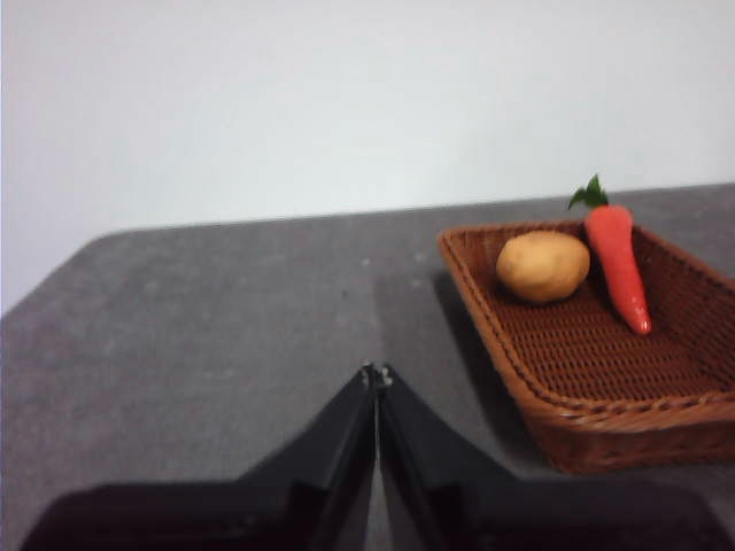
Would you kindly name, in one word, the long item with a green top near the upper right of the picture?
Pepper
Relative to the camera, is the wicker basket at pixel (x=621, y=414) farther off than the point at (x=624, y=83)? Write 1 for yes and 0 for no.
0
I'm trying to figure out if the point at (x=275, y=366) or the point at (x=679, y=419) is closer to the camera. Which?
That's the point at (x=679, y=419).
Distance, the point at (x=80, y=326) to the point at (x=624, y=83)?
Close to 76.0 cm.
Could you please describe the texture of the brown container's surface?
It has a woven, wicker-like texture.
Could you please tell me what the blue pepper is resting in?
The pepper is actually red, and it is resting in a brown basket.
